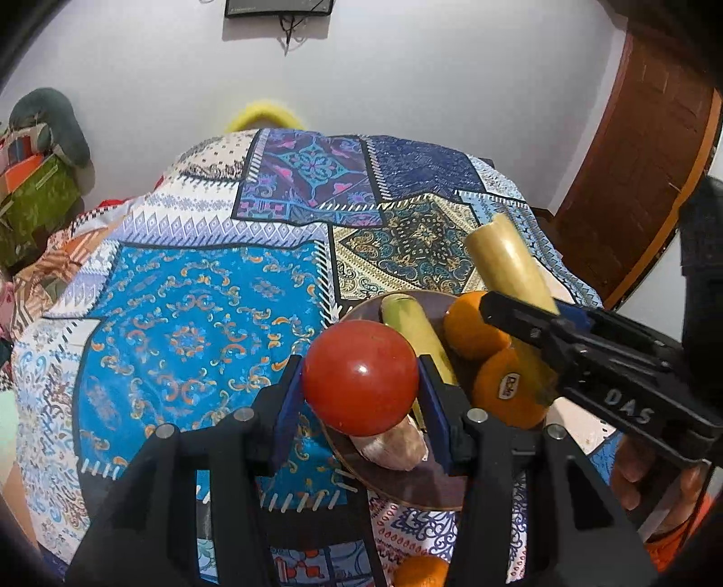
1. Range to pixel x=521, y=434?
2.6 in.
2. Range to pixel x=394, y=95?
39.6 in.
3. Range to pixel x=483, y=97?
41.9 in.
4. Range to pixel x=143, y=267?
9.1 in.
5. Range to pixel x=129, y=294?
7.7 in.
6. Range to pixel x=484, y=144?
51.0 in.
